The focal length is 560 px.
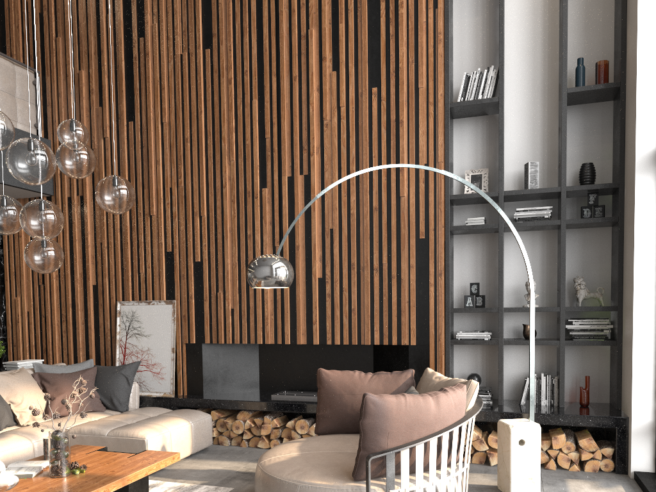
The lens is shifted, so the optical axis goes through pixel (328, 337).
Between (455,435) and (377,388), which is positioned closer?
(455,435)

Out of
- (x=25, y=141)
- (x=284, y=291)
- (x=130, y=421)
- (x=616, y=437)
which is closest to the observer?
(x=25, y=141)

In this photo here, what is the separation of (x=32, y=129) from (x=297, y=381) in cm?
398

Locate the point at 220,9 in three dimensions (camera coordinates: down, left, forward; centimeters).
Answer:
(-320, 105, 548)

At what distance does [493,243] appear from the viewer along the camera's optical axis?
5.29 metres

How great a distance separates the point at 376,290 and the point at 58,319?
3.68 m

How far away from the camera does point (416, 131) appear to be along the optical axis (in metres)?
4.98

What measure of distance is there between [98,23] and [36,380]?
3.82 m

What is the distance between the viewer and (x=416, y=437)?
3102 millimetres

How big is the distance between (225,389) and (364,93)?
3.21 meters

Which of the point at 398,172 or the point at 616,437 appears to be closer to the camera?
the point at 616,437

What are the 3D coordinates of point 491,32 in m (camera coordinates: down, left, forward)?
(-2.82, -1.51, 5.20)

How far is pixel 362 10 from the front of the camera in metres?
5.05

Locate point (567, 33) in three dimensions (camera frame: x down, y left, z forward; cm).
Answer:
(-271, -214, 500)

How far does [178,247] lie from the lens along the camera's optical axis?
580 cm

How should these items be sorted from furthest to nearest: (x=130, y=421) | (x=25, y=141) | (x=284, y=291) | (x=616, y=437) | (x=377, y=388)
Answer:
1. (x=284, y=291)
2. (x=130, y=421)
3. (x=616, y=437)
4. (x=377, y=388)
5. (x=25, y=141)

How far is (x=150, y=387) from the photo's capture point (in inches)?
231

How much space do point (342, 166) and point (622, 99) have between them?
93.8 inches

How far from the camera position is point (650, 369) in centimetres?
426

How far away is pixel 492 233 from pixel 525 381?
1.42 m

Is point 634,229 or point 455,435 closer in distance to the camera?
point 455,435

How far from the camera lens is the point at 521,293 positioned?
206 inches

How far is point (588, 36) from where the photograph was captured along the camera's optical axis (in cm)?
495
